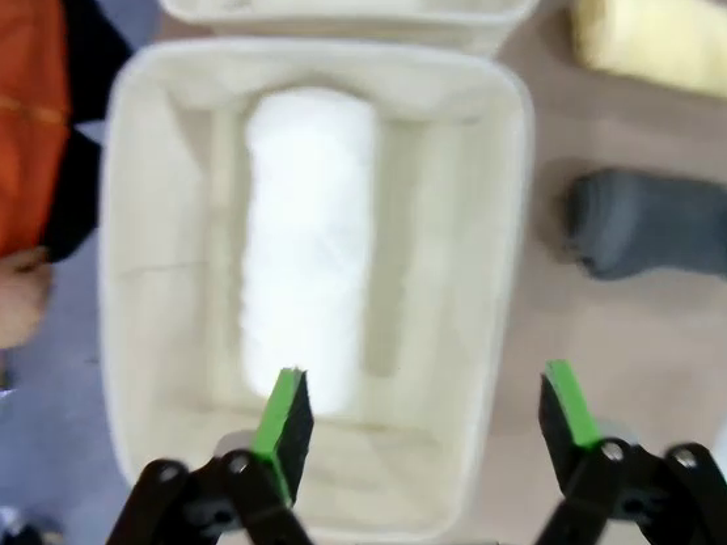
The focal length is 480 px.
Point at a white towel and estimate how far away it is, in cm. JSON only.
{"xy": [308, 245], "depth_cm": 28.8}
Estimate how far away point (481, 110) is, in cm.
28.3
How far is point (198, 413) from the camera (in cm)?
35.0
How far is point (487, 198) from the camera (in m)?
0.272
